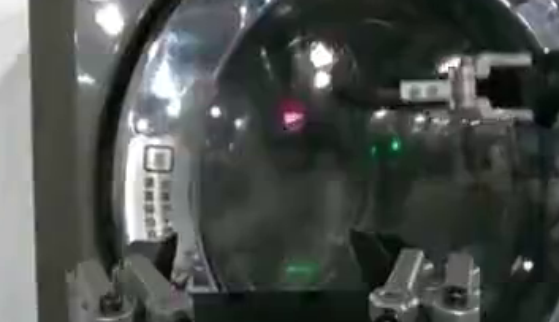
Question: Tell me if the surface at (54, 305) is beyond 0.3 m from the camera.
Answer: Yep.

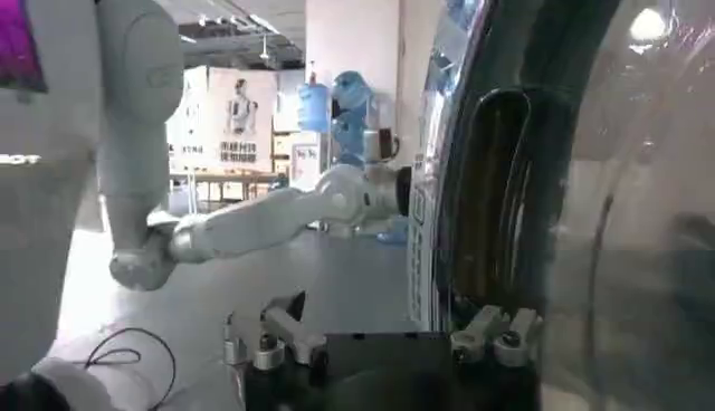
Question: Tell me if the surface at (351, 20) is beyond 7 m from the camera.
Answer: Nope.

